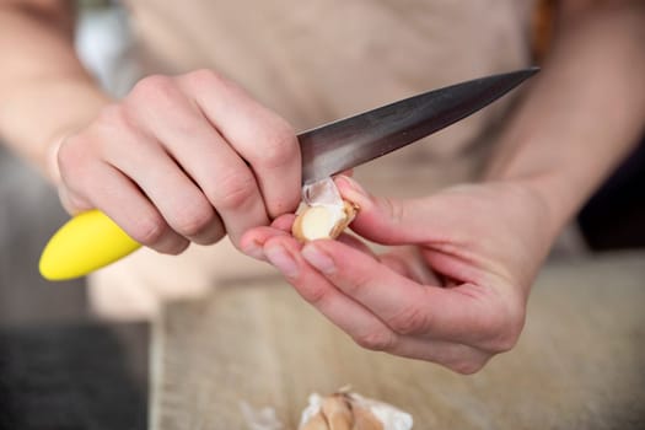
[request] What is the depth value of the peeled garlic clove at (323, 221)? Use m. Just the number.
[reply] 0.437
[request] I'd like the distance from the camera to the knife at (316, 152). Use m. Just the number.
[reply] 0.455
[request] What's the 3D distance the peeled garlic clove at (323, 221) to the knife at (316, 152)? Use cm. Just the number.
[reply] 3.3
